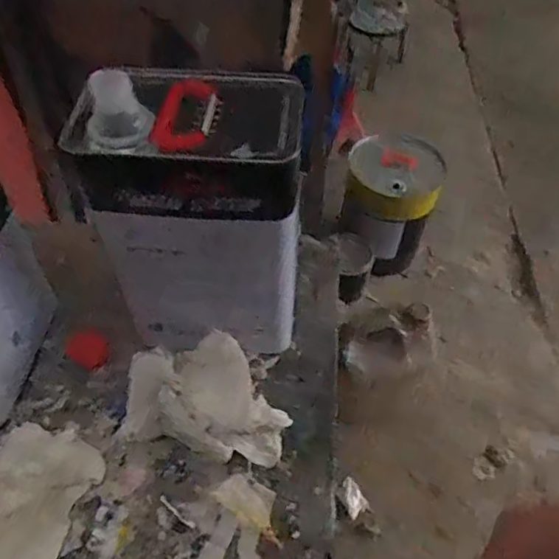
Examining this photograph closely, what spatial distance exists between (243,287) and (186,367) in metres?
0.095

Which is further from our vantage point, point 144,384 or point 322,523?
point 144,384

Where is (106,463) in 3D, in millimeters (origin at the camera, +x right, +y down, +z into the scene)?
(-155, 165, 493)

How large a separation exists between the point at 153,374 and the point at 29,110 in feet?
1.922

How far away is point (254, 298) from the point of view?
1.757 ft

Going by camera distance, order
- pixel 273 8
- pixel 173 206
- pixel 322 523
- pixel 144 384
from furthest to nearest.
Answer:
1. pixel 273 8
2. pixel 144 384
3. pixel 322 523
4. pixel 173 206

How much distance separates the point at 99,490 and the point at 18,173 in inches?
25.29

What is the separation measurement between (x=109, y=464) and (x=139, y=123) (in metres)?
0.298

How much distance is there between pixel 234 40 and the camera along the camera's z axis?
2.714 ft

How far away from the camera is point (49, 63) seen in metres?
0.858

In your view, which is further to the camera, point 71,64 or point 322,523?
point 71,64

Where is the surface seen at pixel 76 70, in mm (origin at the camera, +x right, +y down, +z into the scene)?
(-320, -329, 867)

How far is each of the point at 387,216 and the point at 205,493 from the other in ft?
3.669

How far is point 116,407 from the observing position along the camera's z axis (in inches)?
21.08

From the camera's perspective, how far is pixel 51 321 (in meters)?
0.583

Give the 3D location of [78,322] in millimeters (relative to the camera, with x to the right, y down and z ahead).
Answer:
(-215, 46, 590)

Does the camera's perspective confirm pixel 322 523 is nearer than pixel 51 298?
Yes

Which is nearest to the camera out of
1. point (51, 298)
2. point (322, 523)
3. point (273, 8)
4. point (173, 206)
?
point (173, 206)

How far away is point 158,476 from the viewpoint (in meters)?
0.494

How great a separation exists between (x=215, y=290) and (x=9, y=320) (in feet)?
0.647

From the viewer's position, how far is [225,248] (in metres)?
0.510

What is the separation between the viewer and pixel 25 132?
35.72 inches

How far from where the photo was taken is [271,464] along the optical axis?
493mm
